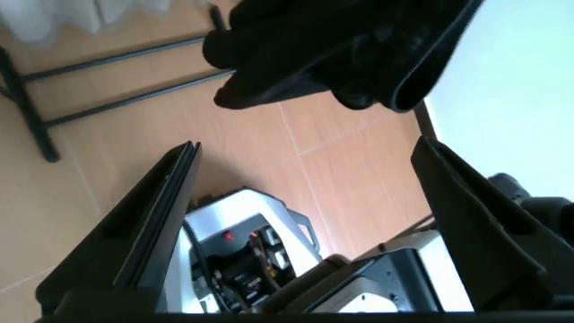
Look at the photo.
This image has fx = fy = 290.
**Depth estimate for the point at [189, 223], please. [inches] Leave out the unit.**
35.8

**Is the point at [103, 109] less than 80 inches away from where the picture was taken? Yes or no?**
Yes.

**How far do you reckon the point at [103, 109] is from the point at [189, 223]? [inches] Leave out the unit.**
21.6

